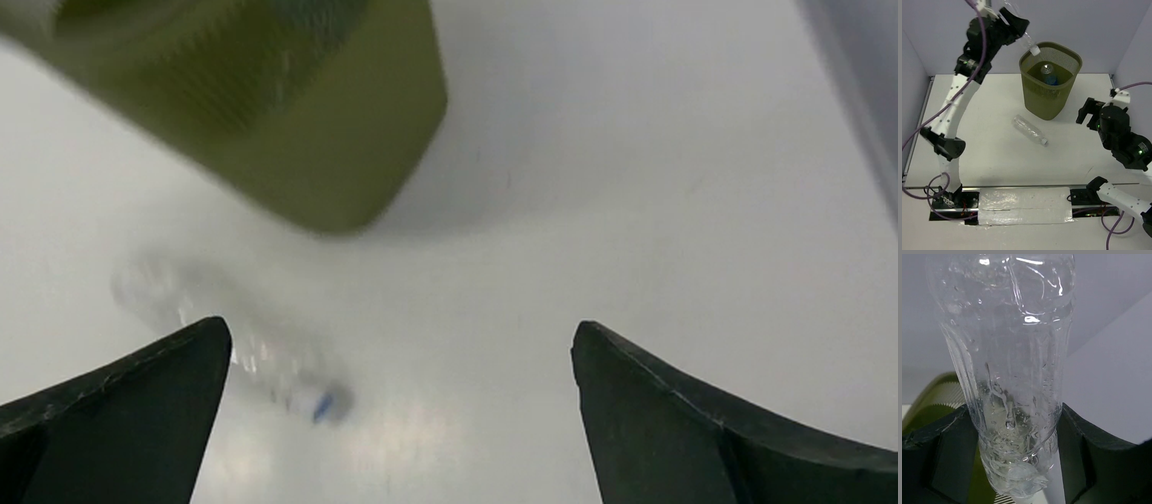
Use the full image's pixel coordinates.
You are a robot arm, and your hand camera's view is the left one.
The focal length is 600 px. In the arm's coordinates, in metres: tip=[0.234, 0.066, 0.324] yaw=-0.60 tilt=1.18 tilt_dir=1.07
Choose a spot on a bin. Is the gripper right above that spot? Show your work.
Bin: pixel (278, 63)
Spot straight below the gripper: (520, 407)
Offset right in the image ≈ -0.096 m
Offset up in the image ≈ 0.160 m
Image right, in the arm's axes = (cos(yaw), sin(yaw)) = (cos(-0.60), sin(-0.60)) = (0.825, -0.565)
Image up, in the arm's axes = (-sin(yaw), cos(yaw)) = (0.565, 0.825)
Move = offset right · image right + offset up · image up = -0.096 · (0.825, -0.565) + 0.160 · (0.565, 0.825) = (0.011, 0.186) m
Target = tip + move = (0.234, 0.066) + (0.011, 0.186) = (0.245, 0.252) m
Length of the move = √(0.011² + 0.186²) = 0.186 m
Lined up (within 0.02 m)? 0.186 ≥ 0.02, so no
